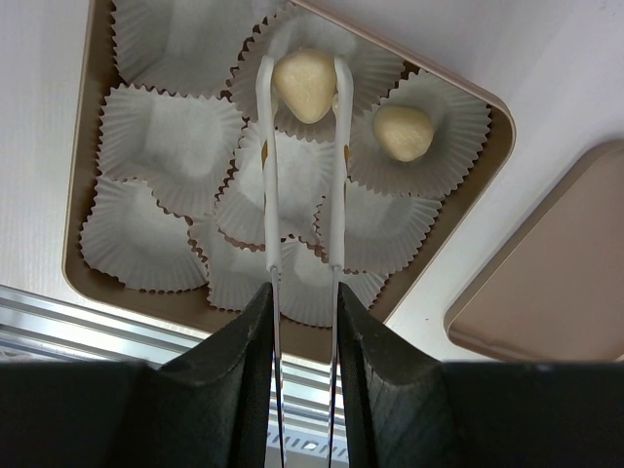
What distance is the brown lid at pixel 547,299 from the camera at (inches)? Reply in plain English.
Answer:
From where the picture was taken, the brown lid at pixel 547,299 is about 11.9 inches away.
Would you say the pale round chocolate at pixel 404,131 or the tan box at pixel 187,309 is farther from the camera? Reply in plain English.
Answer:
Between the pale round chocolate at pixel 404,131 and the tan box at pixel 187,309, the one lying at greater depth is the tan box.
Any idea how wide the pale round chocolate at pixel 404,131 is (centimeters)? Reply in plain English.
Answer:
The true width of the pale round chocolate at pixel 404,131 is 3.2 centimeters.
